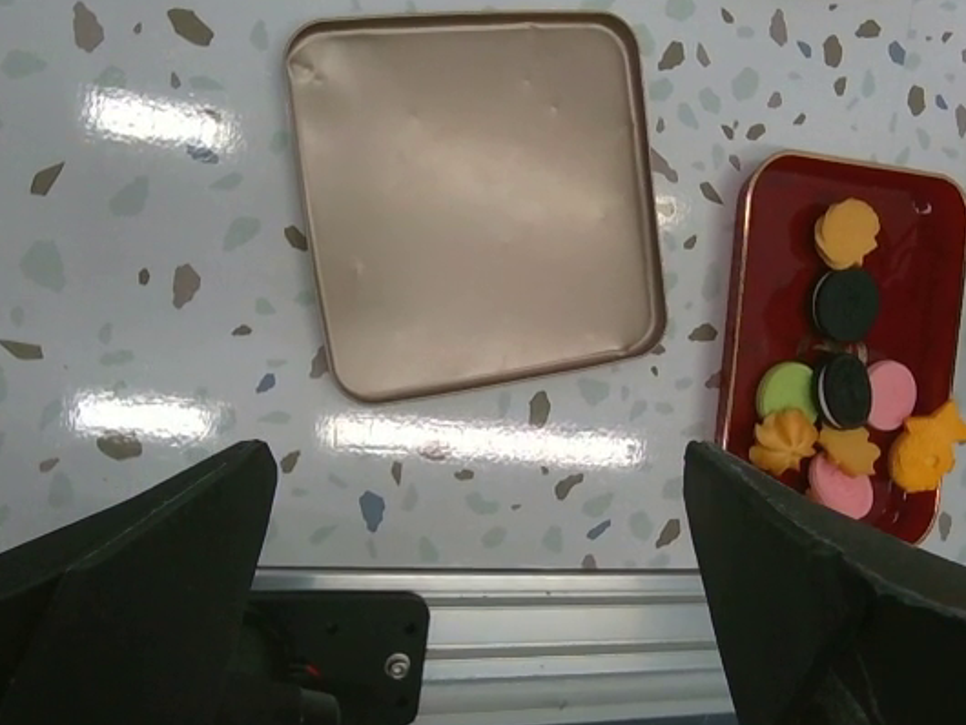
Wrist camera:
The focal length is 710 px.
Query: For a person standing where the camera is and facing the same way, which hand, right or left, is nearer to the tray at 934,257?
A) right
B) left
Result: A
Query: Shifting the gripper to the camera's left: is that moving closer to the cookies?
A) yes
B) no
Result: B
